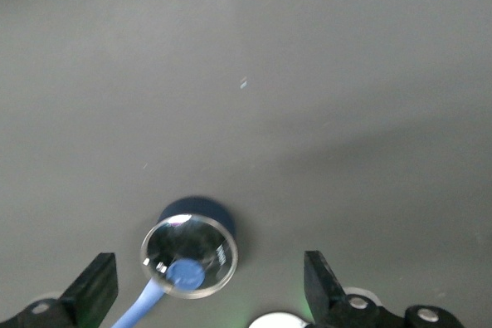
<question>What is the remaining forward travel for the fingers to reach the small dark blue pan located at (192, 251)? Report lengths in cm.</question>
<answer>approximately 38.9 cm</answer>
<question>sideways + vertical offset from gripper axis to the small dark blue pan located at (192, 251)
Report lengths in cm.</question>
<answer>left 6.0 cm; down 15.0 cm</answer>
